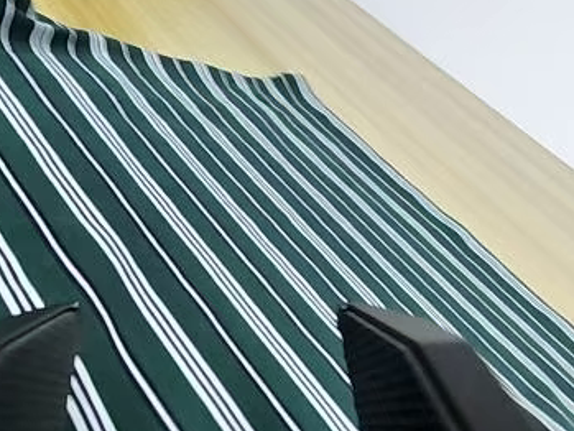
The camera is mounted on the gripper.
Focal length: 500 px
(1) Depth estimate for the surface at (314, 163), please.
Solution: Somewhere near 342 millimetres.
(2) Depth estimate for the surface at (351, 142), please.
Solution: Somewhere near 405 millimetres.
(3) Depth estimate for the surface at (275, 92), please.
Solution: Somewhere near 401 millimetres.
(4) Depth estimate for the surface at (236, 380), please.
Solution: Somewhere near 161 millimetres.
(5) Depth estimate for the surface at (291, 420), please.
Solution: Somewhere near 161 millimetres.
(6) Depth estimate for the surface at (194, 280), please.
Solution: Somewhere near 189 millimetres.
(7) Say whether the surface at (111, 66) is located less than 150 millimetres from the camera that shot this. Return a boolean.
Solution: false
